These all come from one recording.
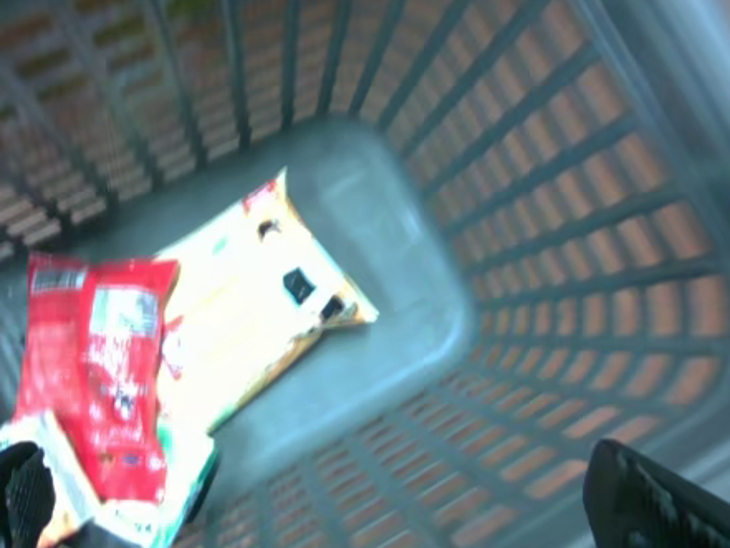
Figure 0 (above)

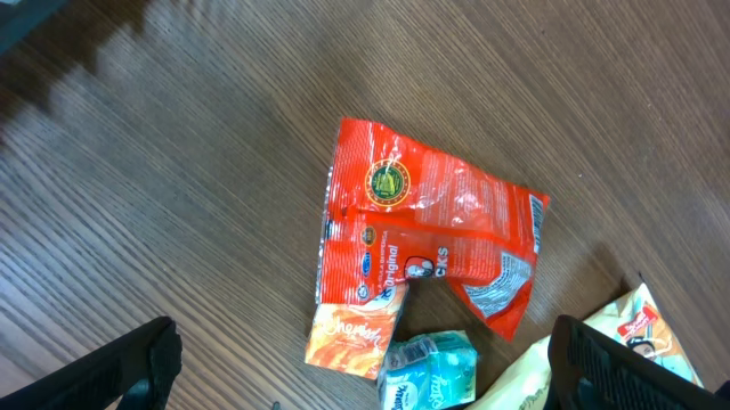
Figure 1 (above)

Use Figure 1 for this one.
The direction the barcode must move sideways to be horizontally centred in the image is left.
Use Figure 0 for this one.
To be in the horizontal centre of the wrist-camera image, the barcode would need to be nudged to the right.
